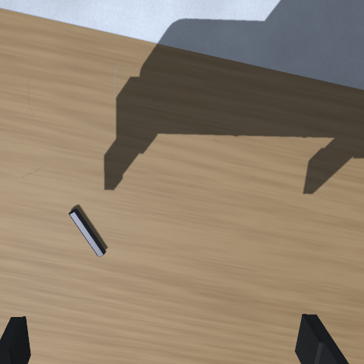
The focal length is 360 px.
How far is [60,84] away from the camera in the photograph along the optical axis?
0.589 ft

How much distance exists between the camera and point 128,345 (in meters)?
0.23

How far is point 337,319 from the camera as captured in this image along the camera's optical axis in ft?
0.79

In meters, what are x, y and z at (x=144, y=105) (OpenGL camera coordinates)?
(-0.020, 0.040, -0.187)

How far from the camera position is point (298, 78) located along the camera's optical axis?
0.19 metres

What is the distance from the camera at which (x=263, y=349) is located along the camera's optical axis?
9.54 inches

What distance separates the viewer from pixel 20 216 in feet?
0.65

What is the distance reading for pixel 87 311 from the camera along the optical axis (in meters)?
0.22

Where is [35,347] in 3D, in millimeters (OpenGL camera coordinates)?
(-95, -107, -227)

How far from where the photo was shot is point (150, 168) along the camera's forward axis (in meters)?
0.20

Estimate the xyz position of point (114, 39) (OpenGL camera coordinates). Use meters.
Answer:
(-0.034, 0.070, -0.176)

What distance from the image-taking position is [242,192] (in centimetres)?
20.7
